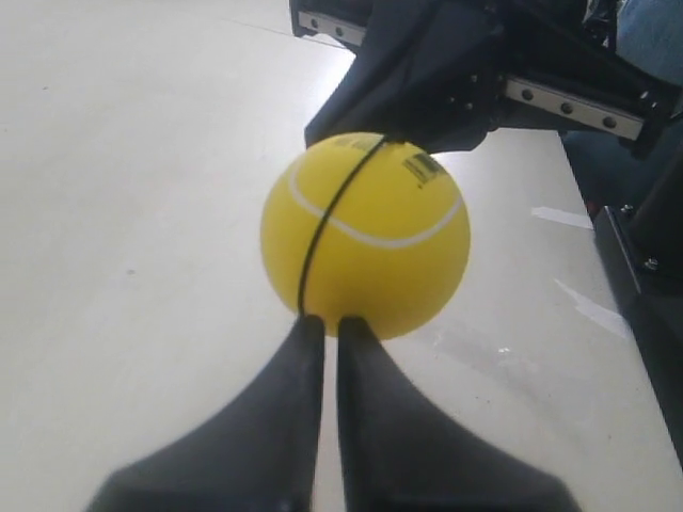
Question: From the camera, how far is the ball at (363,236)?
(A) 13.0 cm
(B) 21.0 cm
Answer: (A) 13.0 cm

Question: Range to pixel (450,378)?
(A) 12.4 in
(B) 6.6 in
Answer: (A) 12.4 in

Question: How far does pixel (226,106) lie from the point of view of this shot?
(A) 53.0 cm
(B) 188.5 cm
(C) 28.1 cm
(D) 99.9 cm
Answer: (A) 53.0 cm

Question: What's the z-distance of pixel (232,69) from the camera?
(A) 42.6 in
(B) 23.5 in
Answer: (B) 23.5 in

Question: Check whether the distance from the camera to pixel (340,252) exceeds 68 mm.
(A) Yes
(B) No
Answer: (A) Yes

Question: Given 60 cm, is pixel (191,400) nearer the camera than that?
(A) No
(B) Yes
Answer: (B) Yes

